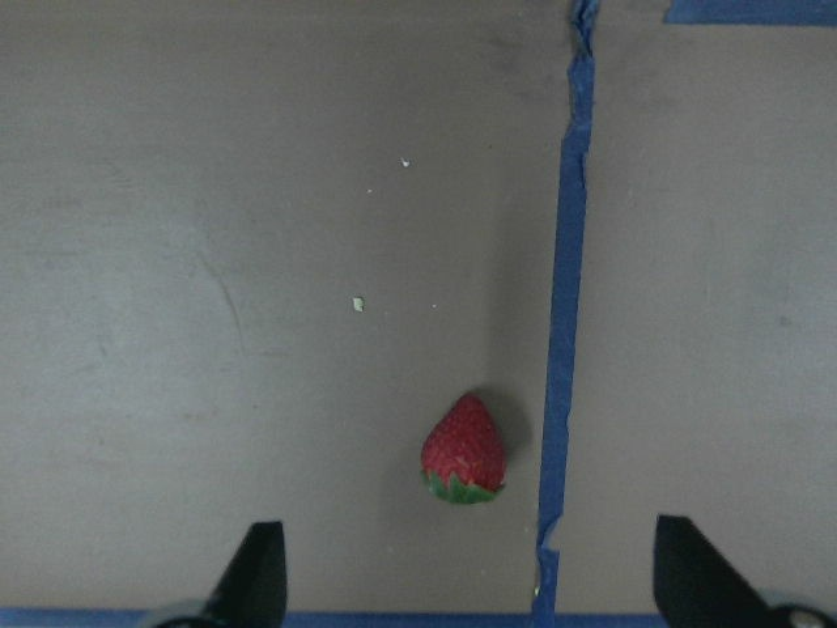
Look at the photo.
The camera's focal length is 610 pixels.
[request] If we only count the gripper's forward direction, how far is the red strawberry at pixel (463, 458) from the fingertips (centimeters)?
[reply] approximately 4.4 cm
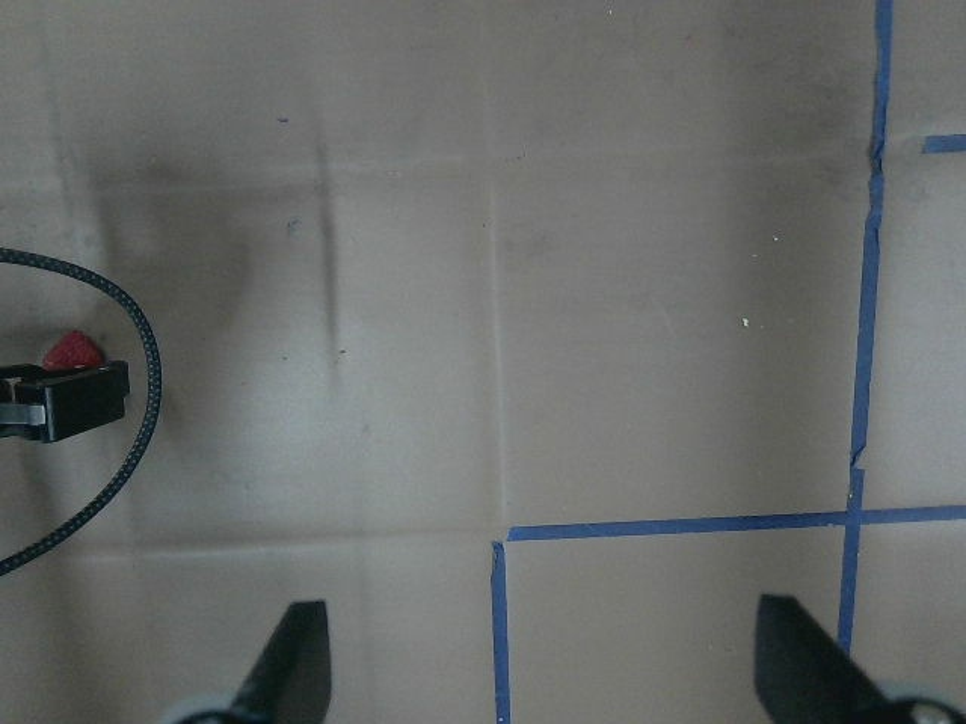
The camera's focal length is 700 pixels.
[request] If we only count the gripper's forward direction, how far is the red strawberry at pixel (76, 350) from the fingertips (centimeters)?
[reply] approximately 25.9 cm
